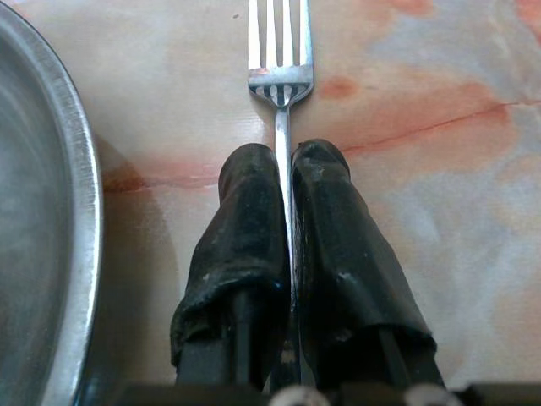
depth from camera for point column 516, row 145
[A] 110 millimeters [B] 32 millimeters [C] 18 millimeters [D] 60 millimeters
A
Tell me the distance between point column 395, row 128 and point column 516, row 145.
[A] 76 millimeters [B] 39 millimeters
B
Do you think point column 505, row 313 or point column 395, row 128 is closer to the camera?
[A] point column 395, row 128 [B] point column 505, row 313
B
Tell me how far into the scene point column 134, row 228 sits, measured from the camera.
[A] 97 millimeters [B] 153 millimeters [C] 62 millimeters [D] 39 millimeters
A
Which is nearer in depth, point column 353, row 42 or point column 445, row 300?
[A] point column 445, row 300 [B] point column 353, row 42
A
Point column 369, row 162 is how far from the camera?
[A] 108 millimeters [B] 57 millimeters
A
